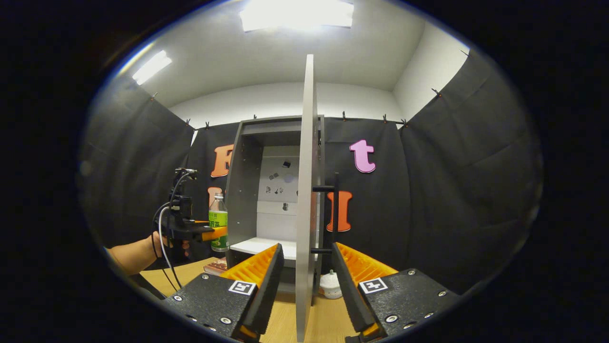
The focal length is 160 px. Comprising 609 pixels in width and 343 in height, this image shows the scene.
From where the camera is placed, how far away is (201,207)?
0.99 metres

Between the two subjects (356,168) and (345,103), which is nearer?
(356,168)

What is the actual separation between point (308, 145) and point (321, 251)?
0.15m

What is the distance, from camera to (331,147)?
1.08 meters

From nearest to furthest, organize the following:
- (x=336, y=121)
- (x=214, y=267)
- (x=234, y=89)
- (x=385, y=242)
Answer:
(x=214, y=267), (x=385, y=242), (x=336, y=121), (x=234, y=89)

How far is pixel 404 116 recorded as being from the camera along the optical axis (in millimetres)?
1649

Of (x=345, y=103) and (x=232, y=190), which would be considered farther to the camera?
(x=345, y=103)

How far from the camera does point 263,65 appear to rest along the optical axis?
1531 mm

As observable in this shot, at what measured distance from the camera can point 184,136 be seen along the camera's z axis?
106.5 centimetres

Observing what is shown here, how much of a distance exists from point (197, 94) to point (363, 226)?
331.3cm

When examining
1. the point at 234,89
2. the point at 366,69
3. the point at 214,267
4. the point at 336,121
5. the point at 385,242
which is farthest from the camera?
the point at 234,89

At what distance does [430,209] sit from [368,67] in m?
2.05

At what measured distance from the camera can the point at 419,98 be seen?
1203 mm

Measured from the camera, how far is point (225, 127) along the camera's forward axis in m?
1.20

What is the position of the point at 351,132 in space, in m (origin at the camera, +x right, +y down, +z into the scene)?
(0.358, -0.379, 1.104)

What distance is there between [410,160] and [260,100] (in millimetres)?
2002

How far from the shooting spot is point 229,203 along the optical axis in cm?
56.6

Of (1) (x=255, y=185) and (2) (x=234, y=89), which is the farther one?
(2) (x=234, y=89)

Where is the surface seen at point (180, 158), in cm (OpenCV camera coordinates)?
(-111.5, -17.0, 100.9)

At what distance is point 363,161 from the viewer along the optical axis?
101.3cm

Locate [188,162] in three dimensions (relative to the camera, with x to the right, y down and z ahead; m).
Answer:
(-1.085, -0.132, 1.101)

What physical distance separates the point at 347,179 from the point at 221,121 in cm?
188.3

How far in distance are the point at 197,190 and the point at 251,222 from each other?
2.280ft
